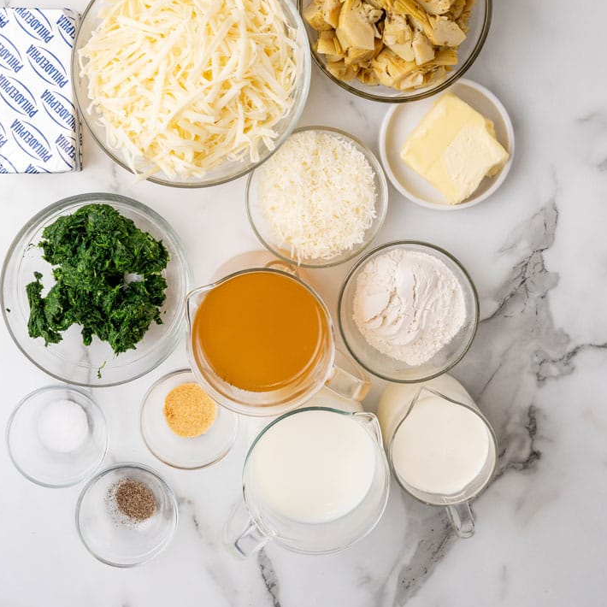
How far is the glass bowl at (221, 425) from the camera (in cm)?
102.6
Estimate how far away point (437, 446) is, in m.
0.98
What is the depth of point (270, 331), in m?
0.96
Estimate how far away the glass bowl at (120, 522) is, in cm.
103.3
